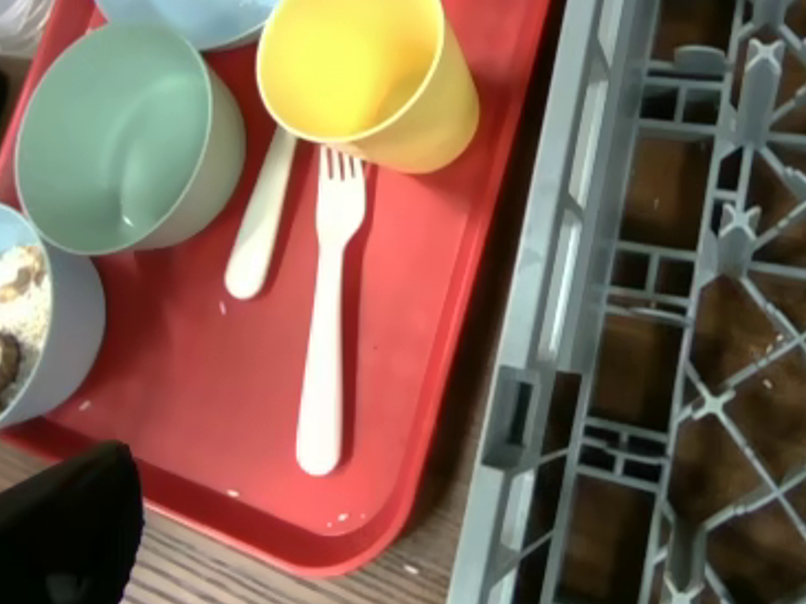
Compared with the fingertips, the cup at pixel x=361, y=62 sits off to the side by 2.1 inches to the left.
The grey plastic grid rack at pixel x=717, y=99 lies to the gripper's right.
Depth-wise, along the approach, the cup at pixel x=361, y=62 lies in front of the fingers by 9.5 inches.
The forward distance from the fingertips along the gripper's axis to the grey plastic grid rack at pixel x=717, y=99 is 8.5 inches.
